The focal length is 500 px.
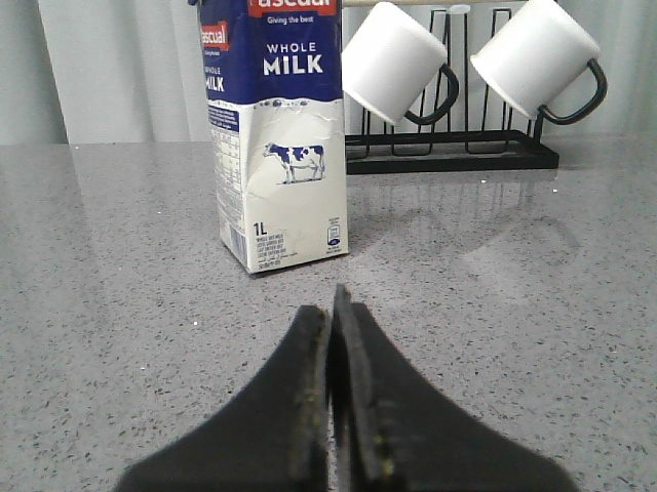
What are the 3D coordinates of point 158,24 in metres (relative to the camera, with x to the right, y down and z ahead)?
(-0.222, -0.259, 0.660)

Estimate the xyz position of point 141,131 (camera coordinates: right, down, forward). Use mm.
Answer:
(-267, -130, 718)

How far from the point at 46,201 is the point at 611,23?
2.347 ft

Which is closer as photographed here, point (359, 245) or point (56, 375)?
point (56, 375)

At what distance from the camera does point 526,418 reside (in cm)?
21.3

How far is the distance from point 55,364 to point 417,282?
209 millimetres

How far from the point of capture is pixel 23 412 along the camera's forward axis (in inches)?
8.91

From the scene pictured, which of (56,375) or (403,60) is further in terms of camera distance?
(403,60)

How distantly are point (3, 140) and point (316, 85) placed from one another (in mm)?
627

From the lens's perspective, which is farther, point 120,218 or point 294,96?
point 120,218

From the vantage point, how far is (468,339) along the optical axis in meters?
0.265

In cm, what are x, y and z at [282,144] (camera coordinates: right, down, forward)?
(-2.8, -4.8, 30.7)

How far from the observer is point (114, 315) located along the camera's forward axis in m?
0.300

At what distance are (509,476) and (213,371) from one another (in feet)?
0.691

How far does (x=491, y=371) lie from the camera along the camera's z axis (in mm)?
241

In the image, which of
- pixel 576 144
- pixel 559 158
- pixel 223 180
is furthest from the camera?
pixel 576 144

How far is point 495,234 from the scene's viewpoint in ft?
1.280

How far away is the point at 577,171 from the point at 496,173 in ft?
0.276

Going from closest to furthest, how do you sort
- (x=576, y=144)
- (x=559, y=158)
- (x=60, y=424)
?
(x=60, y=424), (x=559, y=158), (x=576, y=144)

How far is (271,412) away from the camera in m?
0.073

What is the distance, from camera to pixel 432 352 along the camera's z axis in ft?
0.839

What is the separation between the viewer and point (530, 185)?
0.495m

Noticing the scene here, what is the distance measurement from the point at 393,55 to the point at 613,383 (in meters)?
0.337
